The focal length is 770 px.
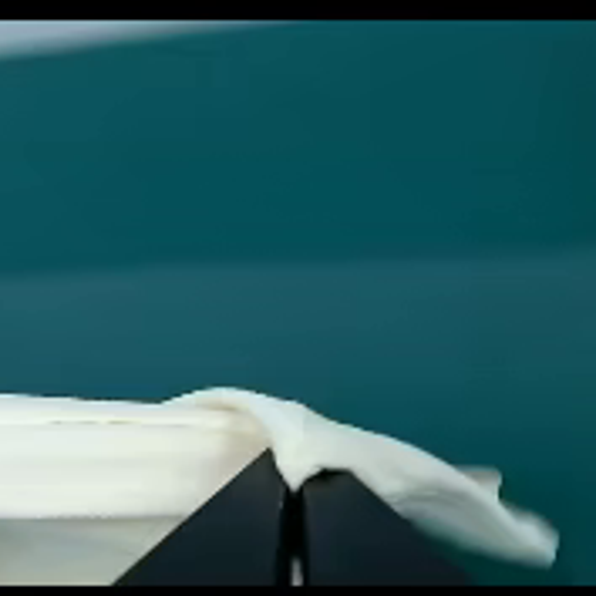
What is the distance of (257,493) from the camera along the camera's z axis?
0.133 meters

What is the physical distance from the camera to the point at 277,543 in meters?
0.119

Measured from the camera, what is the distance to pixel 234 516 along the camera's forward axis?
123 mm

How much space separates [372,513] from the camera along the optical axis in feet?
0.413

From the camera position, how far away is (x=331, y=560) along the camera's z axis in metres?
0.112

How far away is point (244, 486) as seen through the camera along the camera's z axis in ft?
0.453

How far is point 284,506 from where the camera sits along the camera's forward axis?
0.132 meters

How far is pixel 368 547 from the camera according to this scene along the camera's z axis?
4.46 inches

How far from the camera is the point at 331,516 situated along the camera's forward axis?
126 mm
